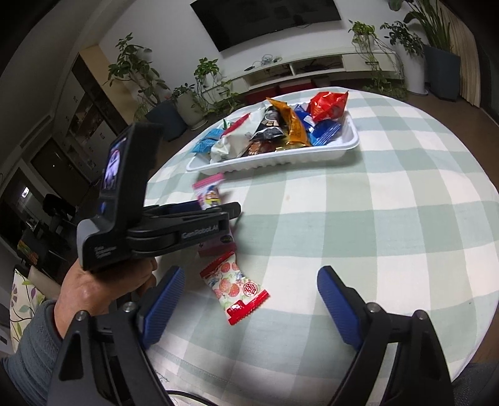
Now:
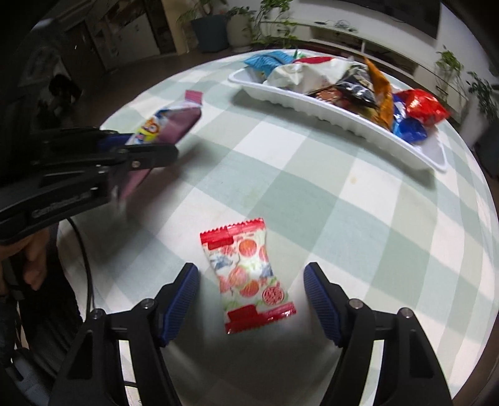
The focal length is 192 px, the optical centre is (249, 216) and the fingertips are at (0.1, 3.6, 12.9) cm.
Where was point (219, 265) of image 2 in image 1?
[213, 283]
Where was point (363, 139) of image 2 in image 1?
[289, 163]
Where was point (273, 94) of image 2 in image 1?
[218, 168]
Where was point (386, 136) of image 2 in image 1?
[299, 152]
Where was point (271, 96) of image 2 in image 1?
[218, 169]
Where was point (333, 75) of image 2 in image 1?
[254, 128]
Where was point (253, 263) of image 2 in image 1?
[230, 274]
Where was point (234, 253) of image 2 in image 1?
[219, 273]
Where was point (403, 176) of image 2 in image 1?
[326, 170]
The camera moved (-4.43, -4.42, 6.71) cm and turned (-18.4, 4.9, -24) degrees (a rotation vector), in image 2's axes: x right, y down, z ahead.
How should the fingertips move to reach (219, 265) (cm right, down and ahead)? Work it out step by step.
Match in image 1: (213, 283)
Lens distortion: small
With the camera's turn undone = (213, 283) rotated by (18.4, -4.9, 24) degrees = (187, 198)
Parallax in y = 198 − 265 = -67 px
Pixels from centre = 198 − 216 = -18 px
Depth = (focal length × move down − pixels from centre × move ahead) / parallax = (192 × (-4.42) − (-18) × 6.71) / (-67) = (-848.64 − (-120.78)) / (-67) = -727.86 / (-67) = 10.9 cm
Right of the camera ≈ -1.8 cm
Down from the camera ≈ 2.9 cm
Offset = (right, down, depth) − fingertips = (-1.8, 2.9, 10.9) − (0.1, 3.6, 12.9) = (-1.9, -0.7, -2.0) cm
If I closed now, would that point be between the fingertips? maybe
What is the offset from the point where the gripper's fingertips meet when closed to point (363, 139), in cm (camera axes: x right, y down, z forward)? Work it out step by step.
Match in image 1: (289, 163)
Lens distortion: too large to triangulate
Estimated depth ≈ 16.9 cm
Right of the camera ≈ 12.4 cm
Down from the camera ≈ -8.4 cm
Offset = (right, down, depth) − fingertips = (12.4, -8.4, 16.9) − (0.1, 3.6, 12.9) = (12.3, -12.0, 4.0) cm
If I closed now, would that point be between the fingertips? no
